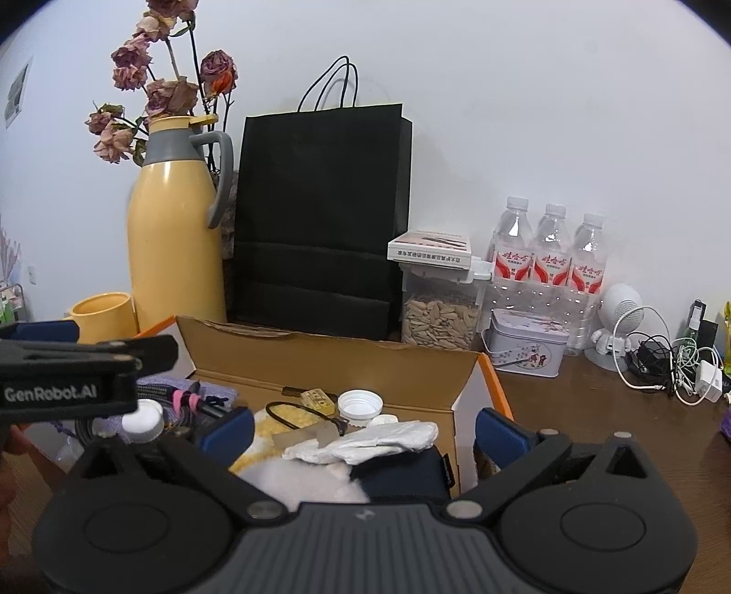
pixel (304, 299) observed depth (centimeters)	48.5
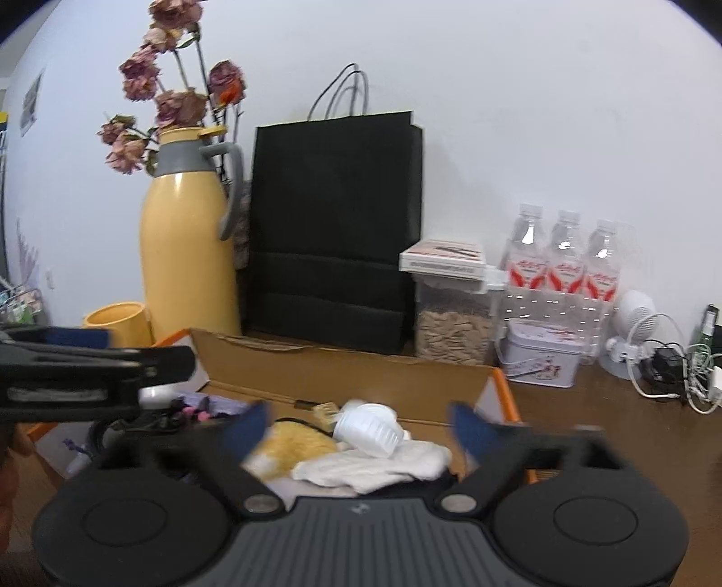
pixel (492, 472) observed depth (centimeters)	6.6
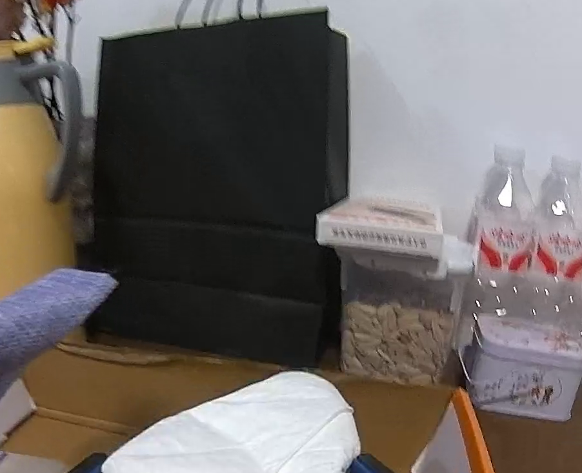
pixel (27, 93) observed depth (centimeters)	37.7
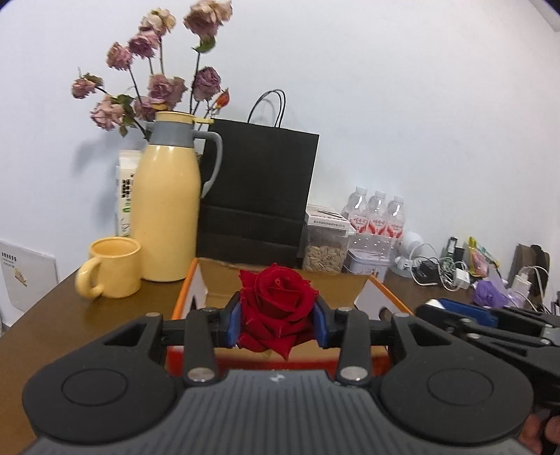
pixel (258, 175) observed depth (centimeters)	57.2
